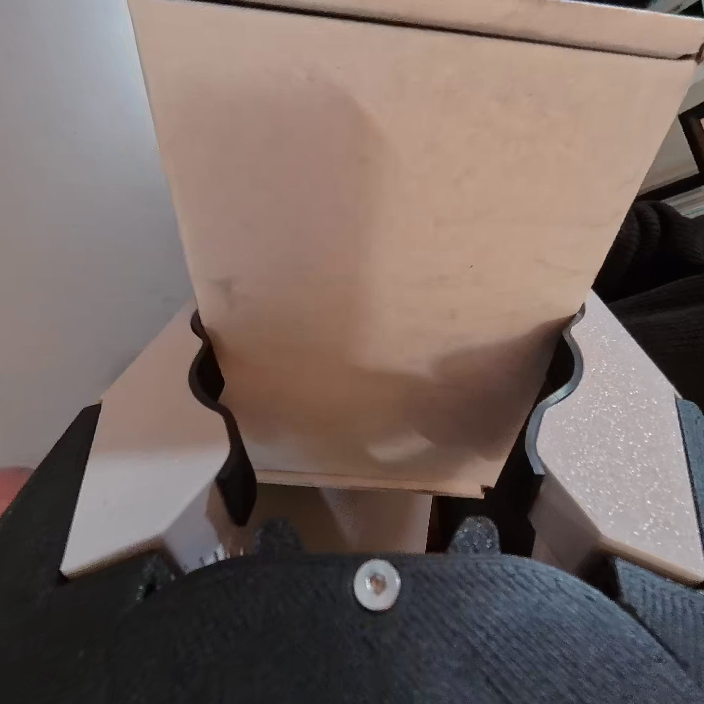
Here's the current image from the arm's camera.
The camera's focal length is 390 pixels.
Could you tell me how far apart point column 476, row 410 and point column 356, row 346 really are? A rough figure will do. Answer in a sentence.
My estimate is 5 cm.
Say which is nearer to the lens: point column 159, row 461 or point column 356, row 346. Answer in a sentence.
Point column 159, row 461 sits closer.
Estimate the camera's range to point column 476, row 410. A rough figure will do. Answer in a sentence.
Its depth is about 12 cm.
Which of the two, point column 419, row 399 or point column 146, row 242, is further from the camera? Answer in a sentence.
The more distant is point column 146, row 242.
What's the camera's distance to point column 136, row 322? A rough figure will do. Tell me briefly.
Approximately 17 cm.
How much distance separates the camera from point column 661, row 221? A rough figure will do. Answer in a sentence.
I'd say 37 cm.
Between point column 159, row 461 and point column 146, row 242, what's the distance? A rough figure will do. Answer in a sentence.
That's roughly 13 cm.
